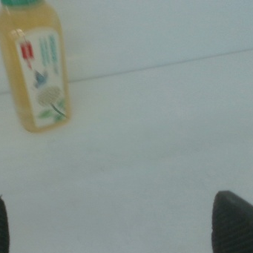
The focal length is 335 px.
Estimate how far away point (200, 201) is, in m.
0.32
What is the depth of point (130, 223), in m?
0.30
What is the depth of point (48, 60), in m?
0.33
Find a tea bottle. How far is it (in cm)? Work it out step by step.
Position in the image: (32, 67)
Opposite edges: (6, 69), (65, 58)
Span in pixels = √((65 − 6)² + (69 − 58)²) = 60 px
Real span ≈ 6.0 cm
Distance = focal length × real span ÷ span in pixels = 335 × 6.0 ÷ 60 = 33.5 cm
